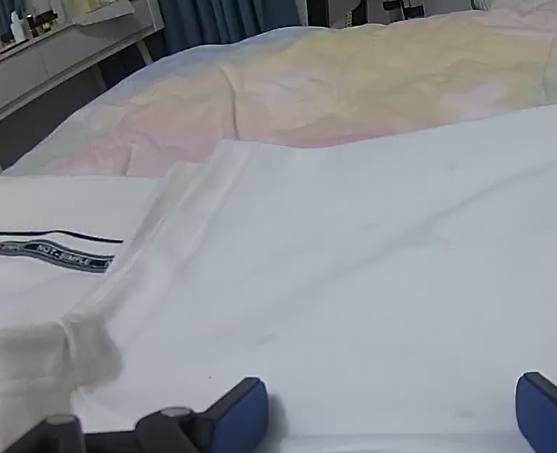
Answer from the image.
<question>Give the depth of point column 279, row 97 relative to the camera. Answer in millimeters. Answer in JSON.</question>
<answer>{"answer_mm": 458}</answer>
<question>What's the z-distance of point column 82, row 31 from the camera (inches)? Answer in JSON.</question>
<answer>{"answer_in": 60.8}</answer>
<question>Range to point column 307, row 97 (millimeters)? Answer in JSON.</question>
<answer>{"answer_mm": 443}</answer>
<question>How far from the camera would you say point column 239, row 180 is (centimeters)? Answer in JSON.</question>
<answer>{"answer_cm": 26.2}</answer>
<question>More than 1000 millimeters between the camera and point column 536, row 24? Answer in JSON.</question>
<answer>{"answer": false}</answer>
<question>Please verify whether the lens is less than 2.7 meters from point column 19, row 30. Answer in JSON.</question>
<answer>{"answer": true}</answer>
